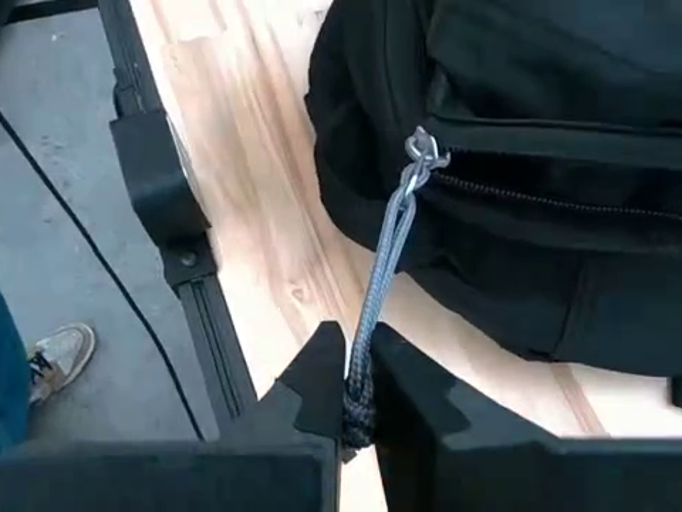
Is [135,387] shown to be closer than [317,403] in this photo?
No

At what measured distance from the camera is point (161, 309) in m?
1.015

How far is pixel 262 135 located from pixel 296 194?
0.144 feet

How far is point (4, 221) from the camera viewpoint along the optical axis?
1.040 m

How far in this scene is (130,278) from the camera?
1.029 metres

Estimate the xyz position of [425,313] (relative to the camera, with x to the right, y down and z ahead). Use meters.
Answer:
(0.046, 0.032, 0.259)

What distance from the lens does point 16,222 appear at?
1.043m

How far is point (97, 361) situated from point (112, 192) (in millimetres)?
406

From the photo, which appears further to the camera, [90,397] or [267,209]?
[90,397]

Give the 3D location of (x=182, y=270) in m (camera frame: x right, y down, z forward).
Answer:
(-0.085, 0.008, 0.241)

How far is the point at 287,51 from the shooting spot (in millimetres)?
297

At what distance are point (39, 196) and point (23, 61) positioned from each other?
41.3 centimetres

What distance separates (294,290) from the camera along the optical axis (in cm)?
24.5

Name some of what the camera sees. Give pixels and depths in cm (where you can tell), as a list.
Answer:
- shoe [47,354]: 93.4 cm
- grey zipper cord [385,270]

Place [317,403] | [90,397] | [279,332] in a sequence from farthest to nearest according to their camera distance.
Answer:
1. [90,397]
2. [279,332]
3. [317,403]

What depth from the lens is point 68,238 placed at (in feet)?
3.434

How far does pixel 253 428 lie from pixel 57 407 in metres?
1.097

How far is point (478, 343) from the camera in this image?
258 millimetres
